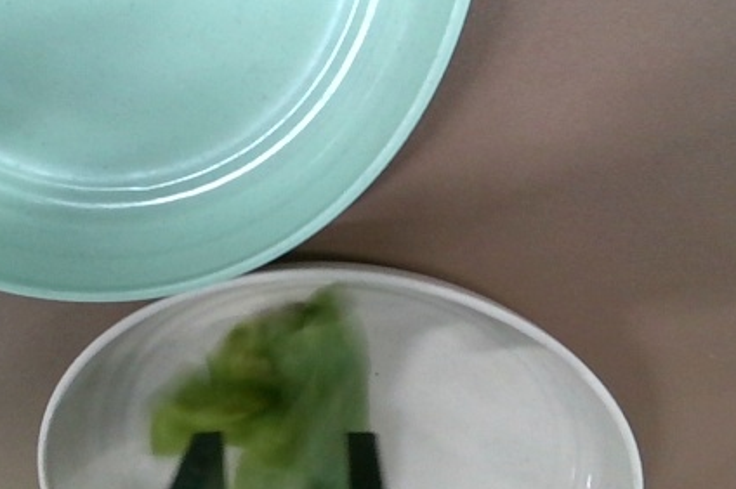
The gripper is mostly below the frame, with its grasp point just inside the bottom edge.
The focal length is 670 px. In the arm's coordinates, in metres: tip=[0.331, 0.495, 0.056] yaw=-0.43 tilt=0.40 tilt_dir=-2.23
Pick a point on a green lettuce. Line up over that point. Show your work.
Green lettuce: pixel (280, 410)
Going straight down, the gripper lands at: (298, 387)
Error right in the image ≈ -0.004 m
Error up in the image ≈ -0.005 m
Image right, in the arm's axes = (cos(yaw), sin(yaw)) = (cos(-0.43), sin(-0.43)) = (0.909, -0.417)
Image up, in the arm's axes = (-sin(yaw), cos(yaw)) = (0.417, 0.909)
Move = error right × image right + error up × image up = -0.004 × (0.909, -0.417) + (-0.005) × (0.417, 0.909) = (-0.006, -0.003) m
Target = tip + move = (0.331, 0.495) + (-0.006, -0.003) = (0.325, 0.492) m
Length of the move = √((-0.006)² + (-0.003)²) = 0.007 m
Lined up already (within 0.02 m)? 0.007 < 0.02, so yes
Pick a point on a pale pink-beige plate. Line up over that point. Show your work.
Pale pink-beige plate: pixel (518, 427)
Going straight down, the gripper lands at: (298, 387)
Error right in the image ≈ 0.067 m
Error up in the image ≈ -0.026 m
Image right, in the arm's axes = (cos(yaw), sin(yaw)) = (cos(-0.43), sin(-0.43)) = (0.909, -0.417)
Image up, in the arm's axes = (-sin(yaw), cos(yaw)) = (0.417, 0.909)
Move = error right × image right + error up × image up = 0.067 × (0.909, -0.417) + (-0.026) × (0.417, 0.909) = (0.050, -0.052) m
Target = tip + move = (0.331, 0.495) + (0.050, -0.052) = (0.381, 0.443) m
Length of the move = √(0.050² + (-0.052)²) = 0.072 m
Lined up already (within 0.02 m)? 0.072 ≥ 0.02, so no
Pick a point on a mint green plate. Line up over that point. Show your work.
Mint green plate: pixel (117, 26)
Going straight down, the gripper lands at: (298, 387)
Error right in the image ≈ -0.043 m
Error up in the image ≈ 0.096 m
Image right, in the arm's axes = (cos(yaw), sin(yaw)) = (cos(-0.43), sin(-0.43)) = (0.909, -0.417)
Image up, in the arm's axes = (-sin(yaw), cos(yaw)) = (0.417, 0.909)
Move = error right × image right + error up × image up = -0.043 × (0.909, -0.417) + 0.096 × (0.417, 0.909) = (0.001, 0.105) m
Target = tip + move = (0.331, 0.495) + (0.001, 0.105) = (0.332, 0.600) m
Length of the move = √(0.001² + 0.105²) = 0.105 m
Lined up already (within 0.02 m)? 0.105 ≥ 0.02, so no
